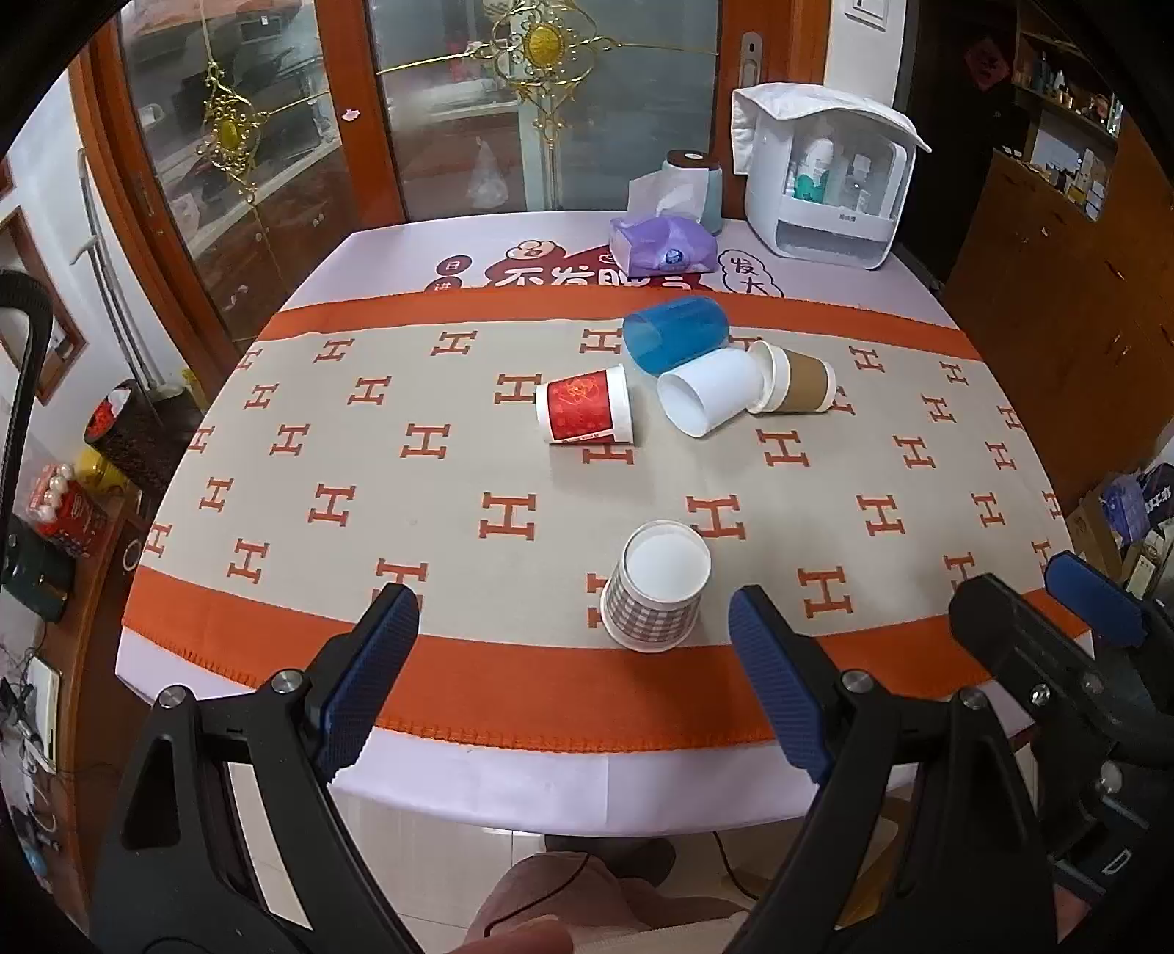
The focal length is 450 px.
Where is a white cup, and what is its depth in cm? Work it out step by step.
Position in the image: (715, 385)
Opposite edges: (696, 359), (726, 420)
Span in pixels = sqrt((726 - 696)^2 + (420 - 359)^2) = 68 px
Actual span ≈ 6.5 cm
Distance = focal length * actual span / span in pixels = 450 * 6.5 / 68 = 43.0 cm
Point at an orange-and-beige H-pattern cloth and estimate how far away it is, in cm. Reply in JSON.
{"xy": [368, 448], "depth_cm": 43.7}
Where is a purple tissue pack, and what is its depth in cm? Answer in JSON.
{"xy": [662, 243], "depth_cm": 58.2}
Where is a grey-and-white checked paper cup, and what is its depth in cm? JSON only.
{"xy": [650, 601], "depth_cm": 25.4}
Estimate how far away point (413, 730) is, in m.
0.28
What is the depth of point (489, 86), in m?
0.60
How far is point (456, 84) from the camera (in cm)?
59.1
